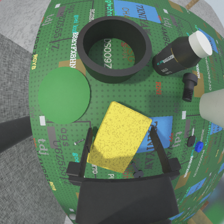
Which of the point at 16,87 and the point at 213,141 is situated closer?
the point at 213,141

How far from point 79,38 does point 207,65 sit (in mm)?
306

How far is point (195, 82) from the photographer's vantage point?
13.3 cm

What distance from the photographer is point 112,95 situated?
152 millimetres

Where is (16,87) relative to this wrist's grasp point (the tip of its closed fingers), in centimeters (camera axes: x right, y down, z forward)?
(-50.3, -15.5, 19.9)

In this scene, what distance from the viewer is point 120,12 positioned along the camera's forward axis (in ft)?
0.442

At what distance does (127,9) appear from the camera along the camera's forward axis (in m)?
0.135

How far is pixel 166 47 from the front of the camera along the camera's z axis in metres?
0.106

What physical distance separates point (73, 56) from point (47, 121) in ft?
0.382

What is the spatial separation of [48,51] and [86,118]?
5.47 inches

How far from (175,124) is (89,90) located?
0.167 m

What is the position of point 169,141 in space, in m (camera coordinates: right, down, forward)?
(0.115, 0.058, 0.172)

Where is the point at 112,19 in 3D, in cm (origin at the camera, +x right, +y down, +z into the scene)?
(0.2, -12.1, 9.5)

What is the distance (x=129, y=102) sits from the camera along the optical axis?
156 millimetres

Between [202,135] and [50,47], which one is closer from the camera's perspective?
[50,47]

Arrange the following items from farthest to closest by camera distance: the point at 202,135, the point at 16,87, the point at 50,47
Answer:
the point at 16,87 > the point at 202,135 > the point at 50,47

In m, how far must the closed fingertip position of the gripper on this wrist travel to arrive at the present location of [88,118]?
0.055

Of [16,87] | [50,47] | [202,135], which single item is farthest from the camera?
[16,87]

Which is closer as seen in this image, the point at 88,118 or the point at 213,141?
the point at 88,118

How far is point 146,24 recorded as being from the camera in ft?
0.467

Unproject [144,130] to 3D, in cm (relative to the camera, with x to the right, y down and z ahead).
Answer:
(4.5, 2.6, 13.2)

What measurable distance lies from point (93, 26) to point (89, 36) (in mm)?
17

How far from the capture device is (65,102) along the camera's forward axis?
14.3cm

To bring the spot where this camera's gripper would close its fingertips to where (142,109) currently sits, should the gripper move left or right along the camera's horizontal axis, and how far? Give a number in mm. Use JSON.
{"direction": "right", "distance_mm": 34}

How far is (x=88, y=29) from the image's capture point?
0.095 m

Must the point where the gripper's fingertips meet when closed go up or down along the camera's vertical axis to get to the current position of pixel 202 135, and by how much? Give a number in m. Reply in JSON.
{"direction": "down", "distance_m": 0.031}

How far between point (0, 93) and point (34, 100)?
36.0 centimetres
